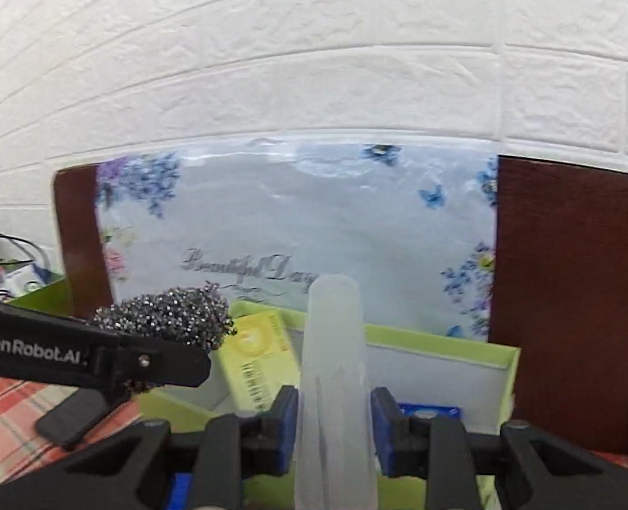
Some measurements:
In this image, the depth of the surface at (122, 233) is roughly 0.507m.
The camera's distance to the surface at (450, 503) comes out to 0.057m.
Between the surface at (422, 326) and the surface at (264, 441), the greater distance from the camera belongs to the surface at (422, 326).
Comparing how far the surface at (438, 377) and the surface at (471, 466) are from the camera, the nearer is the surface at (471, 466).
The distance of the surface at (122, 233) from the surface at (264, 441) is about 0.484m.
